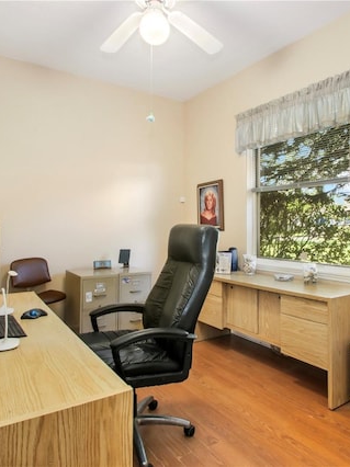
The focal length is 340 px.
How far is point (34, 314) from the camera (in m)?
1.732
